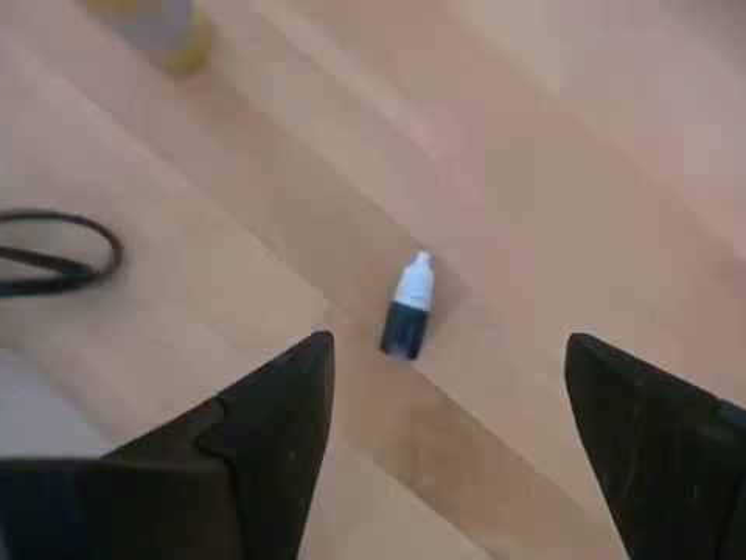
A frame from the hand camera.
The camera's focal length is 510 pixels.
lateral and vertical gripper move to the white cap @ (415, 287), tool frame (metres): left 0.008, down 0.026
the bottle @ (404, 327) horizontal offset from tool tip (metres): left 0.013
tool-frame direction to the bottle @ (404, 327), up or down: down
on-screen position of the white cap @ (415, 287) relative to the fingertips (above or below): above
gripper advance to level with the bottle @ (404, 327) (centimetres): 10.5
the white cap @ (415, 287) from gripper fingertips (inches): 4.6
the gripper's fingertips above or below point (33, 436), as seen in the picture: above
